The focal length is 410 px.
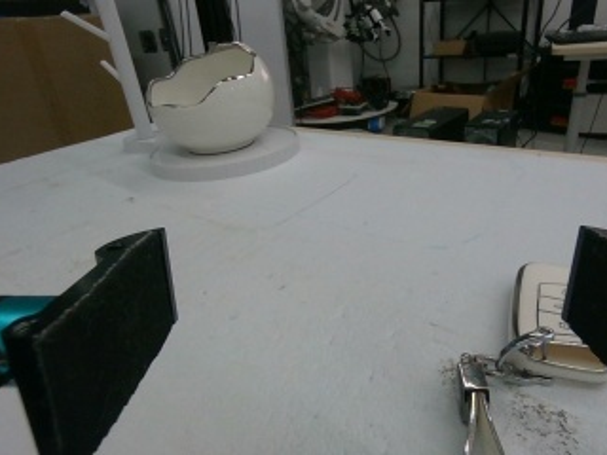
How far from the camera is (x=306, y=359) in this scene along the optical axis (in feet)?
0.591

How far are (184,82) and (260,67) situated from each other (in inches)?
4.27

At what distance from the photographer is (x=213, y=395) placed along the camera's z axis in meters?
0.168

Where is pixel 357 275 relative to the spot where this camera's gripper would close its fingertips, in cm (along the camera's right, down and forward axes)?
(1.6, 2.1, 12.0)

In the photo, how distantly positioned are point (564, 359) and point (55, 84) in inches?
66.21

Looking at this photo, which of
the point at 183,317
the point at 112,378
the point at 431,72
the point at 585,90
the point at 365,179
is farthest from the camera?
the point at 431,72

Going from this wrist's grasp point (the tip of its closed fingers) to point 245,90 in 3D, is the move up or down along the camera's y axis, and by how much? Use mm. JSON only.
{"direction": "up", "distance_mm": 139}

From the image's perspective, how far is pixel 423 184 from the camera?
338 millimetres

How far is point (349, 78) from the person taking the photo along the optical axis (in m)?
3.439

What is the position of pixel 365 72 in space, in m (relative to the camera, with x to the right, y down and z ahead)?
(0.542, -1.350, 3.571)

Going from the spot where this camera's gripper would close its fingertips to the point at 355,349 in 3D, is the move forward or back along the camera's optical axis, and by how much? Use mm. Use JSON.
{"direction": "forward", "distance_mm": 69}

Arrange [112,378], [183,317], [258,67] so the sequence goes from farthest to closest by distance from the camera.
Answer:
[258,67]
[183,317]
[112,378]

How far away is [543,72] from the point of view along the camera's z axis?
2425mm

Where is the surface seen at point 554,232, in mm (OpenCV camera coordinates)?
(156, 3, 247)

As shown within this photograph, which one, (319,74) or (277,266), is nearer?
(277,266)

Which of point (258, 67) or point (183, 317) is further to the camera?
point (258, 67)

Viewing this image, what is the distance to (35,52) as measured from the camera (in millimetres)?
1376

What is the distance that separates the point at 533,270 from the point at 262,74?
0.325 metres

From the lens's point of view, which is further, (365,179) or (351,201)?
(365,179)

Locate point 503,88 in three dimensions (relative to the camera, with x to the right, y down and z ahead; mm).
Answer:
(1214, -845, 2430)

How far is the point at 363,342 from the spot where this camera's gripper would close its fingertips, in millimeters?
87

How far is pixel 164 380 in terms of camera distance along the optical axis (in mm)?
180

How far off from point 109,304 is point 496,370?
0.145 m

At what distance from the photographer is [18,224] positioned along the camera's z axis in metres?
0.364

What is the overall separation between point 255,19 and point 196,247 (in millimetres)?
2206

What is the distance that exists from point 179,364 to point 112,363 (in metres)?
0.127

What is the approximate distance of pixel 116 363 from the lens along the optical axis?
0.070 metres
